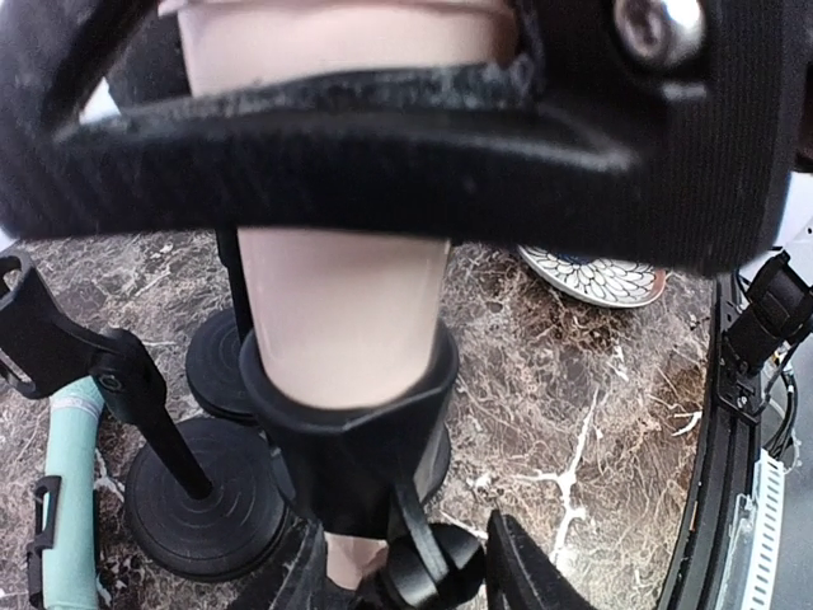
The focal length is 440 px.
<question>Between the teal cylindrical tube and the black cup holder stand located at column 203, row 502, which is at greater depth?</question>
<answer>black cup holder stand</answer>
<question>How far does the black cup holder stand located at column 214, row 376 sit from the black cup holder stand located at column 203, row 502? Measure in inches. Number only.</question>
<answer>3.8</answer>
